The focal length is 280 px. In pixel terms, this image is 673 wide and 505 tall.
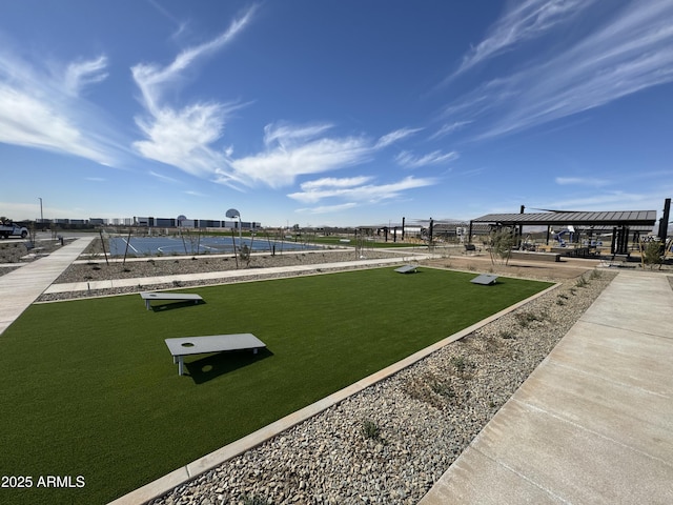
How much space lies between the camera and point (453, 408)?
3826 millimetres

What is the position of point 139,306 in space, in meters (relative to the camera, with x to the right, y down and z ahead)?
(-5.81, 1.59, 8.28)

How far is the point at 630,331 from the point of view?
6.69 meters

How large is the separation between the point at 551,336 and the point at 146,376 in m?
8.23

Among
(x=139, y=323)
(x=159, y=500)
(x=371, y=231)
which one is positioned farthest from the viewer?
(x=371, y=231)

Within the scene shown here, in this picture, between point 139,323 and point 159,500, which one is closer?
point 159,500

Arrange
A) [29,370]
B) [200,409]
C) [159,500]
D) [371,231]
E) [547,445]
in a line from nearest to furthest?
[159,500] < [547,445] < [200,409] < [29,370] < [371,231]

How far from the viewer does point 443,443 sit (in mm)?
3168

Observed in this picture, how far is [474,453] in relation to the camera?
117 inches

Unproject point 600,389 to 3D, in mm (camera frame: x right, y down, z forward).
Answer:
(3997, 2074, 4250)

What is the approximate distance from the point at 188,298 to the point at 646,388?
10045 millimetres

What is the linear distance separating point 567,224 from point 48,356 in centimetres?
3286

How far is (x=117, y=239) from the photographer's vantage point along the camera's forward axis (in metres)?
47.0

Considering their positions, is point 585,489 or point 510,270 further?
point 510,270

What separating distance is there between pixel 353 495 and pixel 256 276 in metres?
11.9

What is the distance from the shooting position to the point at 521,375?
4.71 m

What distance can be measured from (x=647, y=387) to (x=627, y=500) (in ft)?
9.61

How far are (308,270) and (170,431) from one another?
40.9 feet

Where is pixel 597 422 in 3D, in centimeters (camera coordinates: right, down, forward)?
(324, 210, 348)

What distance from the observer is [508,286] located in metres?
12.4

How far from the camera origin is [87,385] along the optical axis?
417cm

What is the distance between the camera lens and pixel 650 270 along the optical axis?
17531 mm

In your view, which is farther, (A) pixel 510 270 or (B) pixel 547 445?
(A) pixel 510 270
